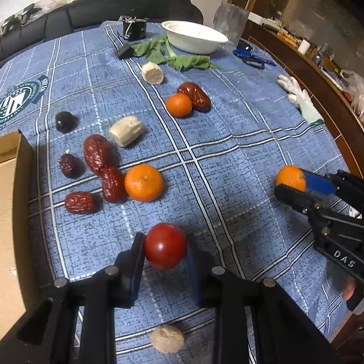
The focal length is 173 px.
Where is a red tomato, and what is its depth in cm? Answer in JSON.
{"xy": [165, 245], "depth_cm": 10.1}
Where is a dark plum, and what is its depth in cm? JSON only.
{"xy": [64, 121], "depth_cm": 16.2}
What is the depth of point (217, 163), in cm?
18.1
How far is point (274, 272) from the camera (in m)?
0.144
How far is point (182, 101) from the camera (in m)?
0.177
